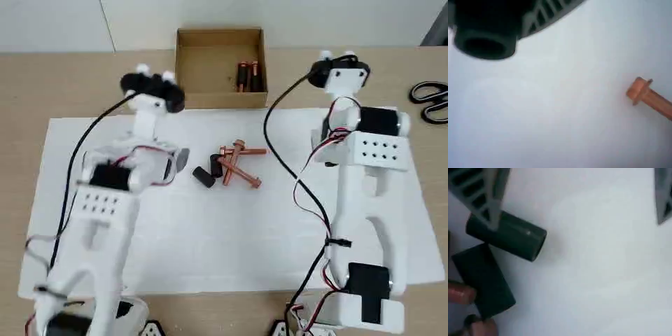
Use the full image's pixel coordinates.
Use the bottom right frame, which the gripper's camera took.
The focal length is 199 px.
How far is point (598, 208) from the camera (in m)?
0.22
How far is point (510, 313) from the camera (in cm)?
21.0
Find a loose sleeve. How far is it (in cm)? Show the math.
Pixel: (507, 236)
Opposite edges: (498, 247), (513, 215)
Size in the image = sqrt((513 - 498)^2 + (247 - 215)^2) = 35 px
Actual size ≈ 3.1 cm
Depth = focal length * actual size / size in the image = 199 * 3.1 / 35 = 17.6 cm
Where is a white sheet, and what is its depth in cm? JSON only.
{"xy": [623, 289], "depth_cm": 20.9}
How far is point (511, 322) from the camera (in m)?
0.21
